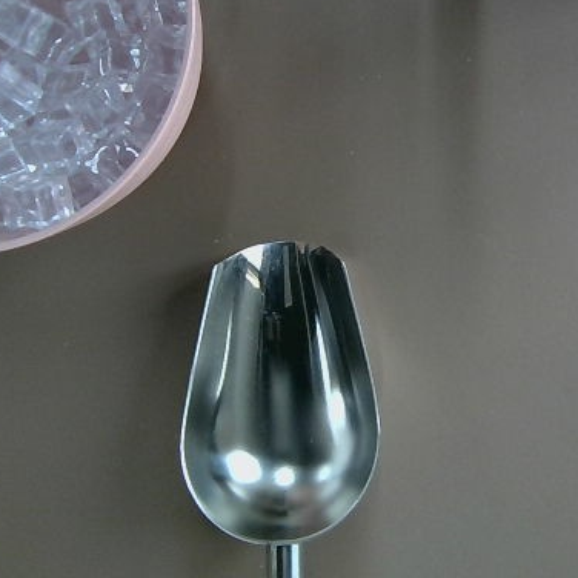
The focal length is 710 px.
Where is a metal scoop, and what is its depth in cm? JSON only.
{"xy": [280, 412], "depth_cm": 35.7}
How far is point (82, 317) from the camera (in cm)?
39.0
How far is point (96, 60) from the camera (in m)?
0.351
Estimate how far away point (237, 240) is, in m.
0.391
